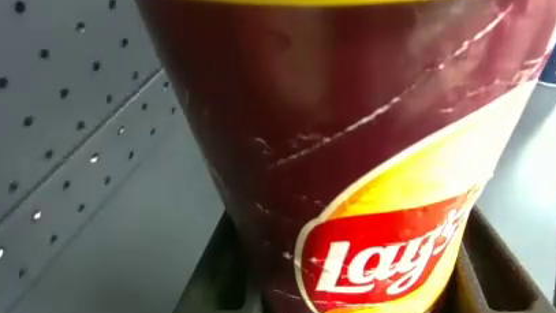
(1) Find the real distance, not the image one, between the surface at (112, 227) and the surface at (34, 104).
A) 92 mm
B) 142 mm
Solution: A
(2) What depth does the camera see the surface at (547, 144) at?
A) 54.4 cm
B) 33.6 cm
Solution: B
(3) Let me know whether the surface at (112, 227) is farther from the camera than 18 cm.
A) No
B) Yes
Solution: B
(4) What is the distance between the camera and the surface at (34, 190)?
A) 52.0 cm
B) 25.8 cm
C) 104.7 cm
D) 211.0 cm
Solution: B
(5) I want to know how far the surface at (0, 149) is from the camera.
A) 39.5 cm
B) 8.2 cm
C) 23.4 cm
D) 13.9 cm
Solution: C
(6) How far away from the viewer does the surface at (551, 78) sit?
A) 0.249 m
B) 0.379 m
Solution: B
